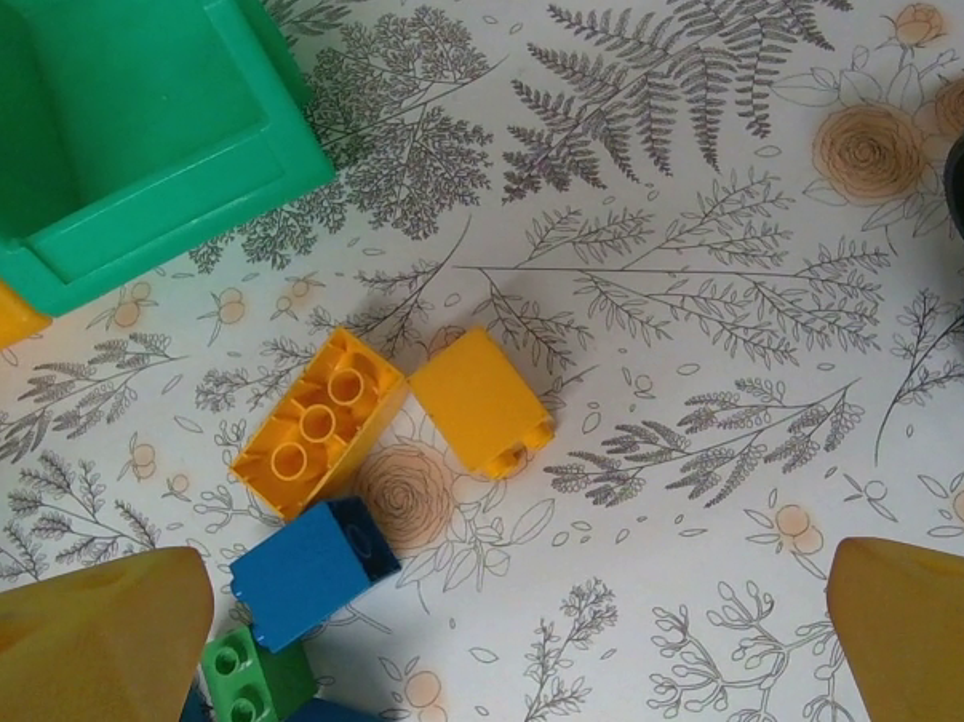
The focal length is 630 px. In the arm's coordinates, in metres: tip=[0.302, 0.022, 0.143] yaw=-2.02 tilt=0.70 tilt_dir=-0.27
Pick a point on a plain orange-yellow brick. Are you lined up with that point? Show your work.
Plain orange-yellow brick: at (482, 398)
Spot straight below the gripper: (575, 528)
Offset right in the picture ≈ -0.026 m
Offset up in the picture ≈ 0.042 m
Picture right, in the arm's axes = (cos(yaw), sin(yaw)) = (cos(-2.02), sin(-2.02)) = (-0.434, -0.901)
Picture up, in the arm's axes = (-sin(yaw), cos(yaw)) = (0.901, -0.434)
Move = offset right · picture right + offset up · picture up = -0.026 · (-0.434, -0.901) + 0.042 · (0.901, -0.434) = (0.049, 0.005) m
Goal = tip + move = (0.302, 0.022) + (0.049, 0.005) = (0.351, 0.027) m
Distance to move = √(0.049² + 0.005²) = 0.049 m
Lined up (within 0.02 m)? 0.049 ≥ 0.02, so no
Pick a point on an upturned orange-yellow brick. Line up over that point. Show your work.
Upturned orange-yellow brick: at (317, 419)
Spot straight below the gripper: (575, 528)
Offset right in the picture ≈ -0.088 m
Offset up in the picture ≈ 0.040 m
Picture right, in the arm's axes = (cos(yaw), sin(yaw)) = (cos(-2.02), sin(-2.02)) = (-0.434, -0.901)
Picture up, in the arm's axes = (-sin(yaw), cos(yaw)) = (0.901, -0.434)
Move = offset right · picture right + offset up · picture up = -0.088 · (-0.434, -0.901) + 0.040 · (0.901, -0.434) = (0.074, 0.062) m
Goal = tip + move = (0.302, 0.022) + (0.074, 0.062) = (0.376, 0.084) m
Distance to move = √(0.074² + 0.062²) = 0.097 m
Lined up before the move (within 0.02 m)? 0.097 ≥ 0.02, so no
